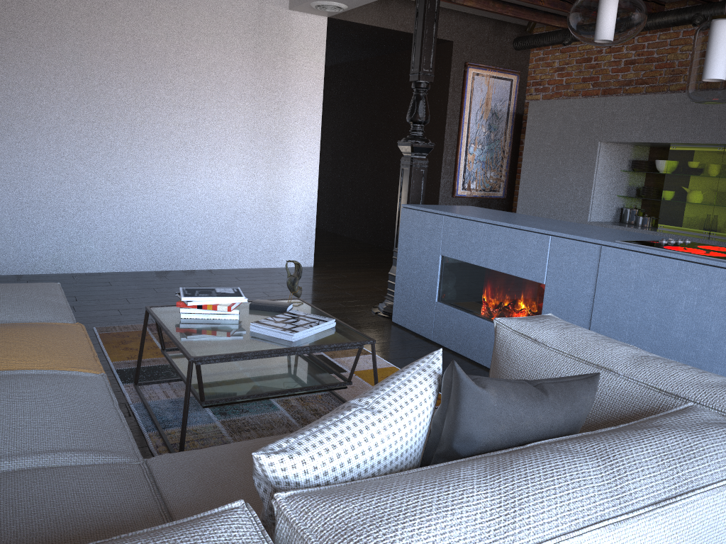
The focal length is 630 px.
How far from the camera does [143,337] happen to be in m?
2.85

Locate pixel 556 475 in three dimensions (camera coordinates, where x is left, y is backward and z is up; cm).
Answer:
(-31, -101, -32)

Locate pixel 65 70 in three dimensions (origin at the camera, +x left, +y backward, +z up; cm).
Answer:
(236, -499, 163)

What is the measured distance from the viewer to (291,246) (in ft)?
20.5

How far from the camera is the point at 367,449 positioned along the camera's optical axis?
41.3 inches

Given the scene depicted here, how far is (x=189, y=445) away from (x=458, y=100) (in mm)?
5461

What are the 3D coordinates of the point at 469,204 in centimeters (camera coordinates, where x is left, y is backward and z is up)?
(-123, -727, 83)

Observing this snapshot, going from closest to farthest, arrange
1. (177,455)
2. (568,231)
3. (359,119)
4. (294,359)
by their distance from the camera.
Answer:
(177,455) < (294,359) < (568,231) < (359,119)

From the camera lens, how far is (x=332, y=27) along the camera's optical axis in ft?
21.1

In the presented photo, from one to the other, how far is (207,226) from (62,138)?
1.39m

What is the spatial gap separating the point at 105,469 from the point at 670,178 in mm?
5261

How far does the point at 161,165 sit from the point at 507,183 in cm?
402

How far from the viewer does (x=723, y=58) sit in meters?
2.50

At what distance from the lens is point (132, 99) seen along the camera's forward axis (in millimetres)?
5273

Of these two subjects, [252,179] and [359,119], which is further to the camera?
[359,119]

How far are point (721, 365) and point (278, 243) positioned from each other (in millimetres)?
4427

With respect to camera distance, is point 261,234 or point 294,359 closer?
point 294,359

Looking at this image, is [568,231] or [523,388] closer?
[523,388]

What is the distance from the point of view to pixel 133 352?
341 centimetres

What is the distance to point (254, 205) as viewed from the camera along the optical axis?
598cm

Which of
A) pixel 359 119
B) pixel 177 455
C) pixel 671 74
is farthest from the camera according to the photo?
pixel 359 119

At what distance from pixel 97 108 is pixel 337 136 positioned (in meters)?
4.38

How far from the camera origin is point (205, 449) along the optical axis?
1631 mm
